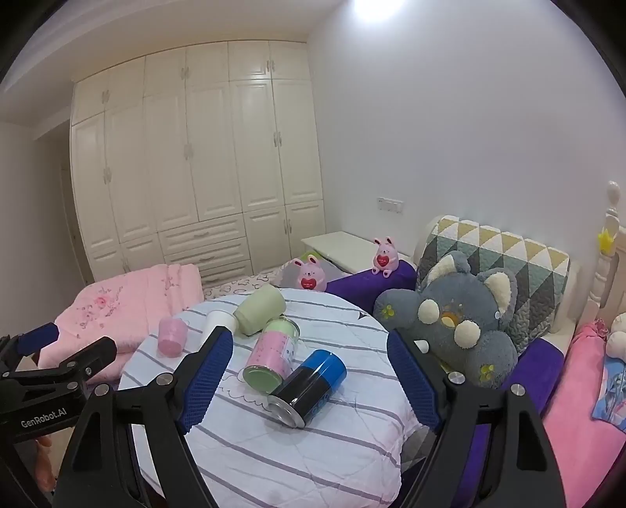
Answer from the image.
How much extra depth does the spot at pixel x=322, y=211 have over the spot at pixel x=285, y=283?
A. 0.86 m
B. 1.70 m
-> A
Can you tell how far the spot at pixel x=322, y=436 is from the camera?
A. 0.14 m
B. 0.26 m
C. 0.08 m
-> B
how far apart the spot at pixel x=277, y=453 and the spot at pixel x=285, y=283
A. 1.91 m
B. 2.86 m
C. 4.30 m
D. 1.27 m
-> D
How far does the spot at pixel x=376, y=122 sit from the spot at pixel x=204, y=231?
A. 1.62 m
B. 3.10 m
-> A
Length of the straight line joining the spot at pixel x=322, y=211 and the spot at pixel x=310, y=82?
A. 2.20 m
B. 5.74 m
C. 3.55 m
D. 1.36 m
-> D
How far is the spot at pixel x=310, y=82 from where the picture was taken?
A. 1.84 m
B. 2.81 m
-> A
